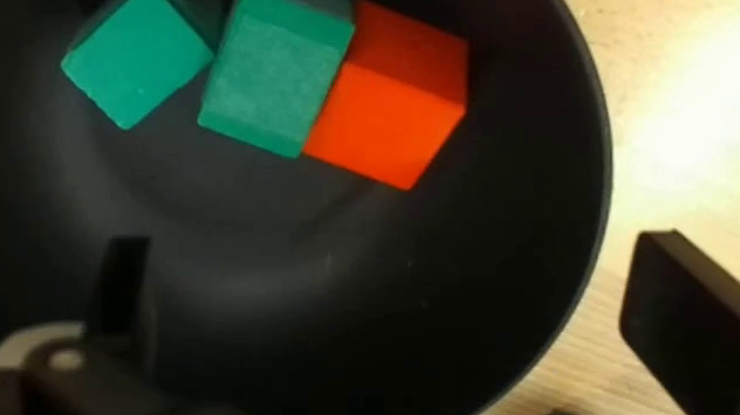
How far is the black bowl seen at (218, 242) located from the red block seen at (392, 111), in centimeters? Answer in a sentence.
The Euclidean distance from the black bowl seen at (218, 242) to the red block seen at (392, 111) measures 8.3 cm.
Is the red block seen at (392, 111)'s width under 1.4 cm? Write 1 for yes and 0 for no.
0
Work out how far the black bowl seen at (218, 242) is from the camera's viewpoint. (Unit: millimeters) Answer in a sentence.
Looking through the camera, the black bowl seen at (218, 242) is about 268 mm away.
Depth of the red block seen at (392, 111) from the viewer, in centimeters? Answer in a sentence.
The camera sees the red block seen at (392, 111) at a depth of 20.6 cm.
